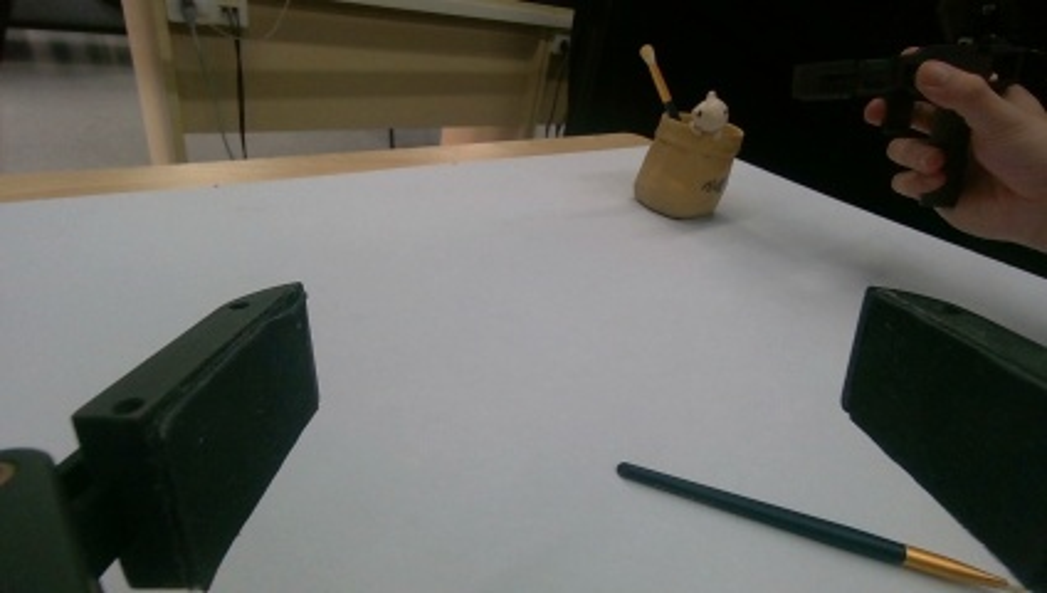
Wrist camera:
> How wide do my fingers need to spread to hold the cup? Report lengths in cm.
7.3 cm.
> Camera distance of the cup? Report lengths in cm.
44.9 cm.
